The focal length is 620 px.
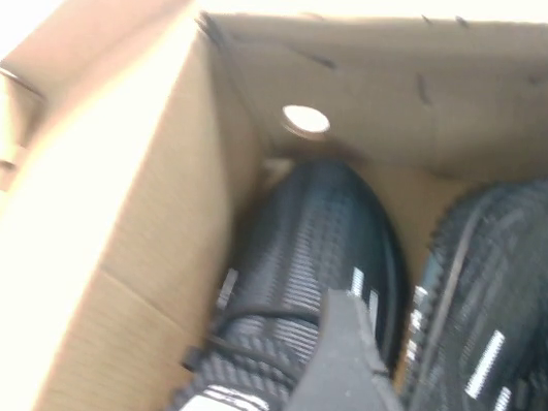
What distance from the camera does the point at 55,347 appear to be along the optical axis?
0.244 m

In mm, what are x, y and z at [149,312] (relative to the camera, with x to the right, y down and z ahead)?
(-59, 50, 293)

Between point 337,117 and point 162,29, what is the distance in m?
0.101

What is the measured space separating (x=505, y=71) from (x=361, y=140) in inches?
4.08

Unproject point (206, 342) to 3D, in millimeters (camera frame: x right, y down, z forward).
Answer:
(-32, 64, 293)

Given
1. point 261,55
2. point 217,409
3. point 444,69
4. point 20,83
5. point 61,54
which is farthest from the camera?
point 20,83

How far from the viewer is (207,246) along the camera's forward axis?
13.31 inches

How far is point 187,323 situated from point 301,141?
127 mm

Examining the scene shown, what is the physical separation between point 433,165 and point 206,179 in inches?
5.06

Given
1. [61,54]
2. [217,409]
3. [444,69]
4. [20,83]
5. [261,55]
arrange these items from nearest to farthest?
[217,409] < [444,69] < [261,55] < [61,54] < [20,83]

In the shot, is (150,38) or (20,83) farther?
(20,83)

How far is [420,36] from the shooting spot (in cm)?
26.0

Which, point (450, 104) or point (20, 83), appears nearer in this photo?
point (450, 104)

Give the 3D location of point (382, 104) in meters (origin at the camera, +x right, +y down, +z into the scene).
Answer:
(0.054, -0.050, 0.313)

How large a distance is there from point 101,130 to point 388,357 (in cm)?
18.2

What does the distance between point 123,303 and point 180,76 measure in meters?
0.107

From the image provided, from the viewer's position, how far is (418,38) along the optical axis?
0.262 m

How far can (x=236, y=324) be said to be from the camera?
0.293 meters

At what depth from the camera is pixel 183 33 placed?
0.299 meters

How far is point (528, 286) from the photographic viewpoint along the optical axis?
0.242 m

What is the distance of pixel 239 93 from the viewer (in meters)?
0.340

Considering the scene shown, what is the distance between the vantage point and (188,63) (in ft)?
0.968

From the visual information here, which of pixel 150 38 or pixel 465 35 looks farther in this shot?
pixel 150 38
